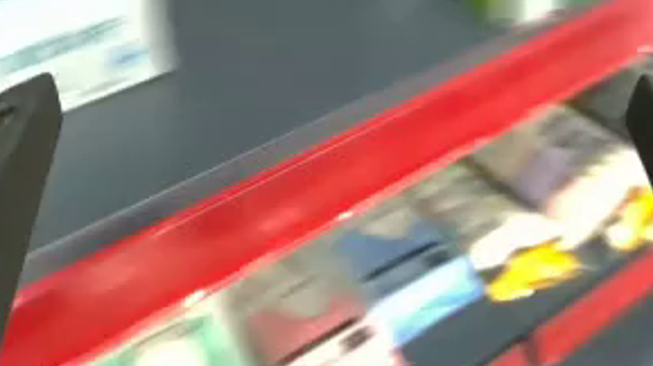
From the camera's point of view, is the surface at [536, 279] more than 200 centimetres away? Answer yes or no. no
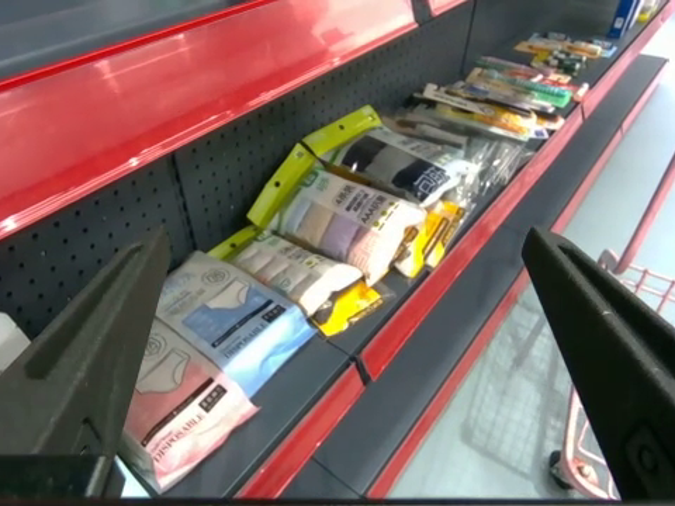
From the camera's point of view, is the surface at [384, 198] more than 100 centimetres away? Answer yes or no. no
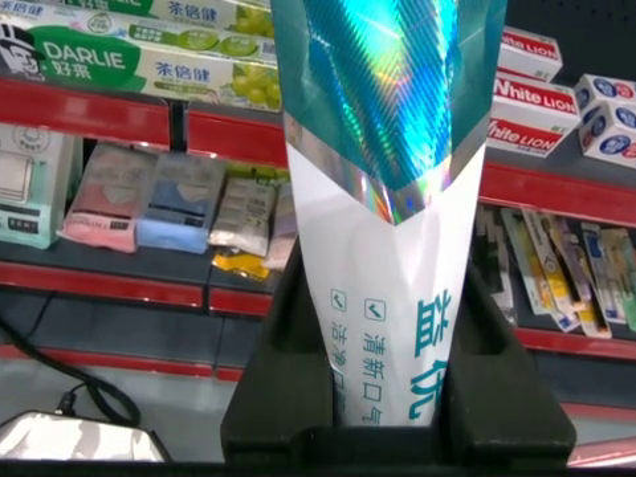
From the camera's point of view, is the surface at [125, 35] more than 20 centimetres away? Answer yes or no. yes
